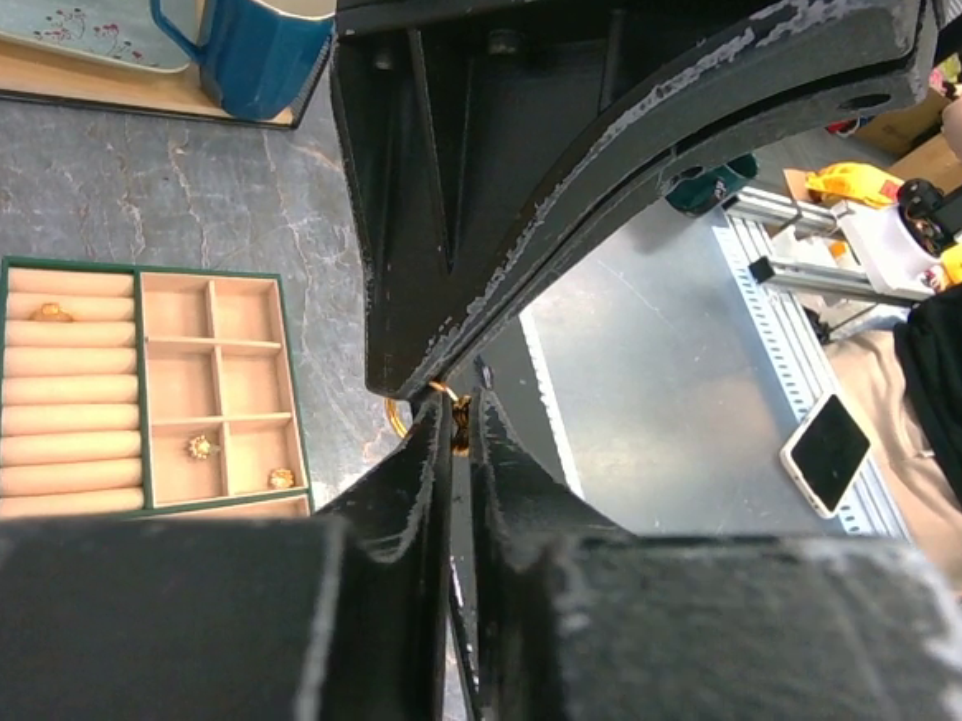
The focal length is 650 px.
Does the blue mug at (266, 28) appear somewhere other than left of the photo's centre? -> No.
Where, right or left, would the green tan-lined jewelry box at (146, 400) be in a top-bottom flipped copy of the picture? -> Left.
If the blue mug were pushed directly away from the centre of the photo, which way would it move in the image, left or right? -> Left.
